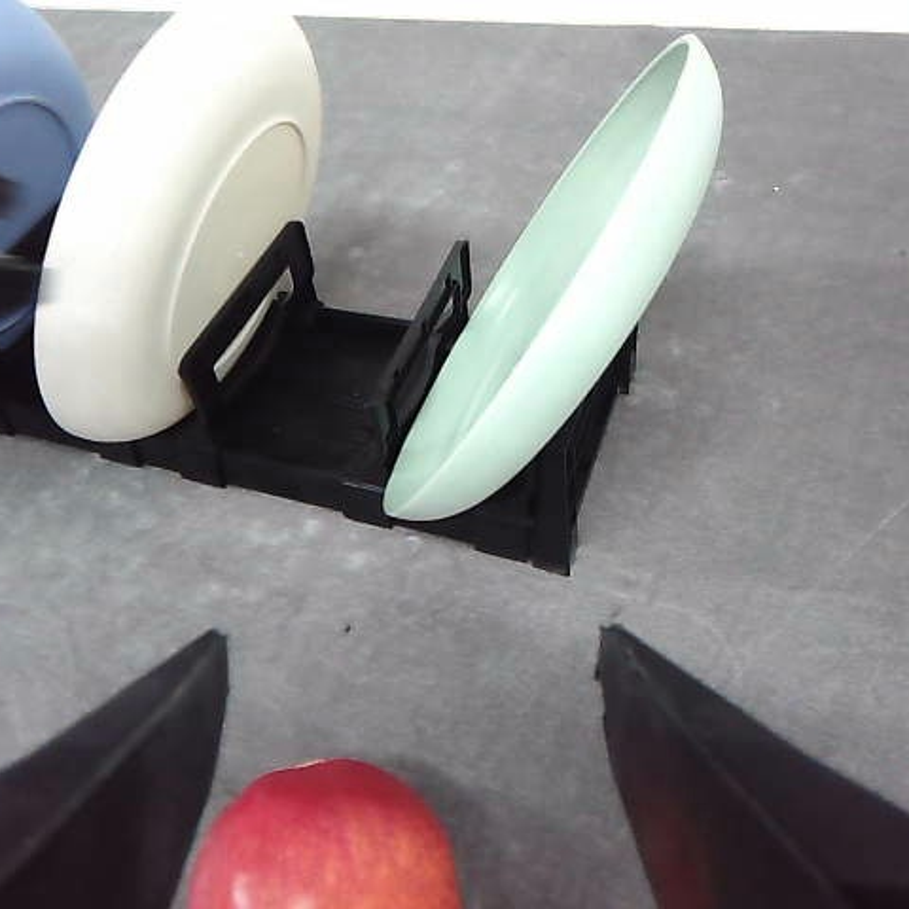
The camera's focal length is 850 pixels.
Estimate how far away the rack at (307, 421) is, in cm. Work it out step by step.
Physical span ≈ 13.2 cm
Opposite edges: (226, 486), (291, 221)
Span in pixels = √((291 − 226)² + (486 − 221)²) = 273 px
Distance = focal length × physical span / span in pixels = 850 × 13.2 / 273 = 41.1 cm
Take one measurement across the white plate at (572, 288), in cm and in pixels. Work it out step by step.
Physical span ≈ 16.8 cm
Opposite edges: (418, 520), (715, 74)
Span in pixels = √((715 − 418)² + (520 − 74)²) = 536 px
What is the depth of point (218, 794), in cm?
31.6
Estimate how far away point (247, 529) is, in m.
0.394
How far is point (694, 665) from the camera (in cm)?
32.0
